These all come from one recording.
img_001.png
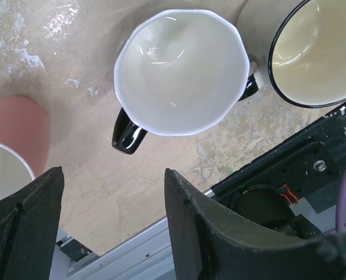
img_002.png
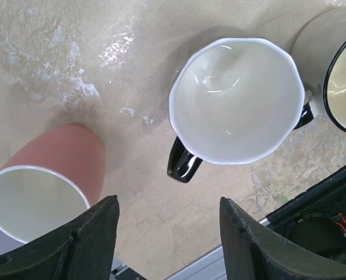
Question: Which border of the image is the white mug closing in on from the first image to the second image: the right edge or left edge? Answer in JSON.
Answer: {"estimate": "right edge"}

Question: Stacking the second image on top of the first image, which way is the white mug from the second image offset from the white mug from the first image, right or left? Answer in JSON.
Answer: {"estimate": "right"}

